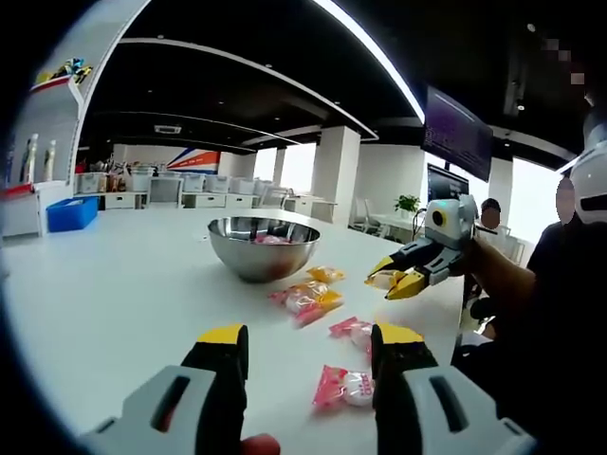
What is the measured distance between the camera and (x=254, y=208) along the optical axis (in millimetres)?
2743

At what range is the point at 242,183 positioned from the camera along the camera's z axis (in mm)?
2548

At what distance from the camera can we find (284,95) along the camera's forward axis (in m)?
3.222

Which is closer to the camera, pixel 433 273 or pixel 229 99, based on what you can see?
pixel 433 273

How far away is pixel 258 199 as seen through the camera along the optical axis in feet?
8.953

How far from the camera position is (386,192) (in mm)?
4680

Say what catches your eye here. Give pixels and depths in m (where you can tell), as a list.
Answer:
- blue bin (70, 213)
- large white table (114, 283)
- steel bowl (262, 245): 0.255 m
- pink marshmallow packet (342, 387): 0.127 m

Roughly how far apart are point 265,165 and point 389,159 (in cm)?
371.4

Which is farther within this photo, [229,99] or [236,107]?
[236,107]

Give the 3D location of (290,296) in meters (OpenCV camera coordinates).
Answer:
(-0.027, 0.091, 0.271)

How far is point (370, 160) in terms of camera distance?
16.166 ft

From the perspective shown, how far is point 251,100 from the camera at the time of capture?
3.431 meters

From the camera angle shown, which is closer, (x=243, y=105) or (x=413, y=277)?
(x=413, y=277)

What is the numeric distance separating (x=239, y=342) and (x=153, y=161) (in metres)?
8.012

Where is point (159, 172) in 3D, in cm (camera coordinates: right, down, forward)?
(-169.9, -65.9, 172.1)

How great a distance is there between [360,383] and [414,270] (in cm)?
17.6

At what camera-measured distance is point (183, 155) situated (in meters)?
5.864

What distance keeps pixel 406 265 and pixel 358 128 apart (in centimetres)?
489.7
